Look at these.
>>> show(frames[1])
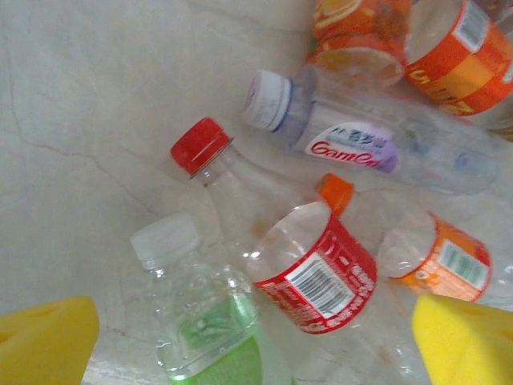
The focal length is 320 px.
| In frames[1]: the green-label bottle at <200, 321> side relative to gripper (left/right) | left |
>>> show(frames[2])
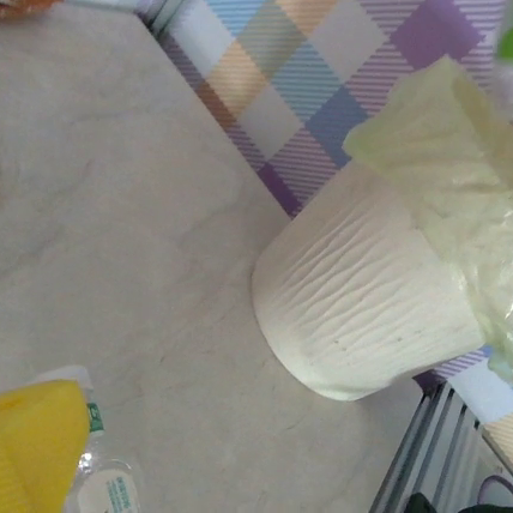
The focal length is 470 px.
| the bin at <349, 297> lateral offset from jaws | 1 inch right |
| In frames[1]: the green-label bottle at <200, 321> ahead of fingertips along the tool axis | 2 inches |
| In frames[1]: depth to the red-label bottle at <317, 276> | 6 inches |
